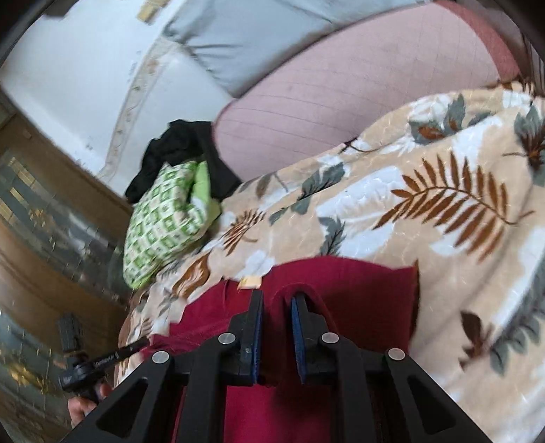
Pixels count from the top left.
The surface at <210, 67> vs the surface at <330, 272>: how much deeper into the scene is the first? approximately 21.5 centimeters
With the surface at <172, 309> as zero, what's the depth of the surface at <205, 71>? approximately 10.3 centimeters
Compare the depth of the surface at <246, 239> and the surface at <347, 277>; which is closer to the camera? the surface at <347, 277>
depth from camera for the surface at <304, 67> approximately 33.5 centimeters
